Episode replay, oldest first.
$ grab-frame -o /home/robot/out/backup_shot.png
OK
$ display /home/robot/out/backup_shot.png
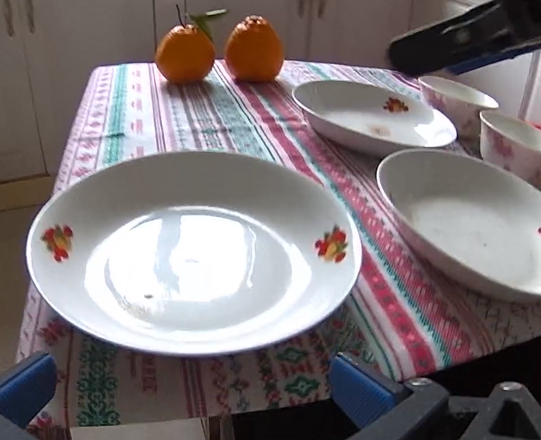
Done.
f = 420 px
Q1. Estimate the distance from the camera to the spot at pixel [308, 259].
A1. 24.7 cm

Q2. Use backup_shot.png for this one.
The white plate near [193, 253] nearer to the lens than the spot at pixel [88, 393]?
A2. no

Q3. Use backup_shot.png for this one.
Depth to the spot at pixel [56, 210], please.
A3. 22.8 cm

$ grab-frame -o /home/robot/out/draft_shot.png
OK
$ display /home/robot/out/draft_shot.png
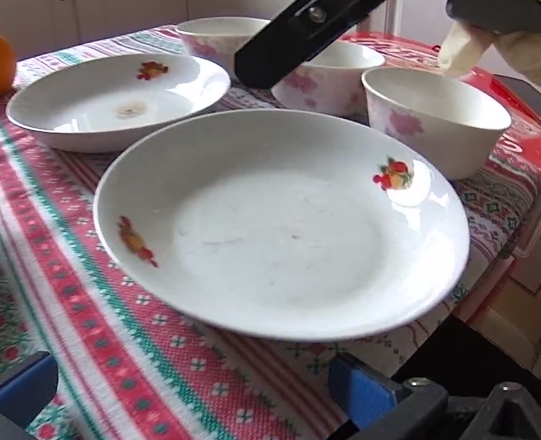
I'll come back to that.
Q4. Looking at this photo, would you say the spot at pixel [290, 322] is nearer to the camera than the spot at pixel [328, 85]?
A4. yes

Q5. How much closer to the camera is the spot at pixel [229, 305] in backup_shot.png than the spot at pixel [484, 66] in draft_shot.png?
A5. 48.8 cm

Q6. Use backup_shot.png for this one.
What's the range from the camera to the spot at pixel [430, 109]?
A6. 46.9 cm

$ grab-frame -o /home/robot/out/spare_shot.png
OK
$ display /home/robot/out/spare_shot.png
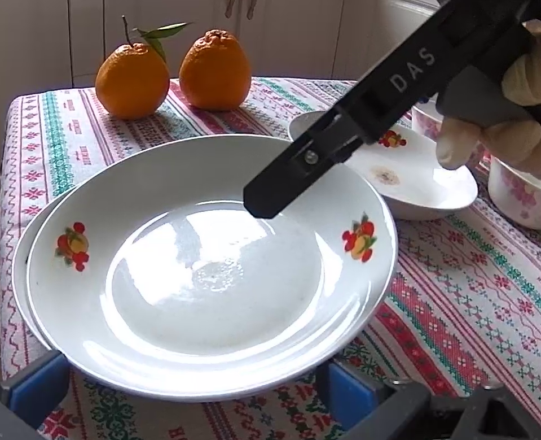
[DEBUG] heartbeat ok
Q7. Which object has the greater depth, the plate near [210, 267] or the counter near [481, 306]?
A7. the counter

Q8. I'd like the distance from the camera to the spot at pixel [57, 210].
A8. 18.5 cm

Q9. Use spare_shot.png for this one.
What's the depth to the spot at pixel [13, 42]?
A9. 80.4 cm

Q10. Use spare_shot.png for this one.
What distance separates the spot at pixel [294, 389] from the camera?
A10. 18.9 cm

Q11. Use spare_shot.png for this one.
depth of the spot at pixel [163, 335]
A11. 17.4 cm

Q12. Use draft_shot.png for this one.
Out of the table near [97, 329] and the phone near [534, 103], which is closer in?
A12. the table

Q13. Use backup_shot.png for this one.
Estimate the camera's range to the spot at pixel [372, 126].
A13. 46.6 cm

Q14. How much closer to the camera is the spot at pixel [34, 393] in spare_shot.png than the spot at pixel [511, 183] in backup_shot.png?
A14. 24.3 cm

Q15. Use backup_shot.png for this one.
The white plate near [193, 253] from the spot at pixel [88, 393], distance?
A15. 10.9 cm

